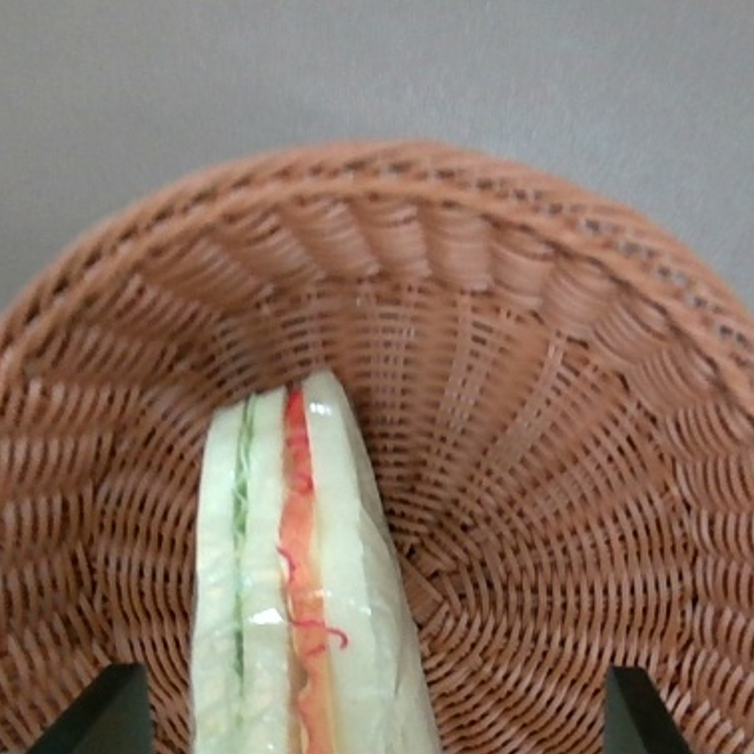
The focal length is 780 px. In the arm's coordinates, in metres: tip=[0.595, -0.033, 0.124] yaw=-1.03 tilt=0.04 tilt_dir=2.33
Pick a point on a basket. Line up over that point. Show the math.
Basket: at (633, 441)
Going straight down, the gripper lands at: (406, 572)
Gap right in the picture ≈ 0.076 m
Gap up in the picture ≈ 0.029 m
Picture right, in the arm's axes = (cos(yaw), sin(yaw)) = (cos(-1.03), sin(-1.03)) = (0.515, -0.857)
Picture up, in the arm's axes = (-sin(yaw), cos(yaw)) = (0.857, 0.515)
Move = gap right × picture right + gap up × picture up = 0.076 × (0.515, -0.857) + 0.029 × (0.857, 0.515) = (0.064, -0.050) m
New position = tip + move = (0.595, -0.033) + (0.064, -0.050) = (0.659, -0.083) m
Length of the move = √(0.064² + (-0.050)²) = 0.081 m
Lined up before the move (within 0.02 m)? 0.081 ≥ 0.02, so no
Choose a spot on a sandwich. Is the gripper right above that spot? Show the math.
Sandwich: at (296, 639)
Going straight down, the gripper lands at: (406, 572)
Gap right in the picture ≈ -0.026 m
Gap up in the picture ≈ -0.008 m
Picture right, in the arm's axes = (cos(yaw), sin(yaw)) = (cos(-1.03), sin(-1.03)) = (0.515, -0.857)
Picture up, in the arm's axes = (-sin(yaw), cos(yaw)) = (0.857, 0.515)
Move = gap right × picture right + gap up × picture up = -0.026 × (0.515, -0.857) + (-0.008) × (0.857, 0.515) = (-0.020, 0.018) m
New position = tip + move = (0.595, -0.033) + (-0.020, 0.018) = (0.575, -0.015) m
Length of the move = √((-0.020)² + 0.018²) = 0.027 m
Lined up (within 0.02 m)? 0.027 ≥ 0.02, so no
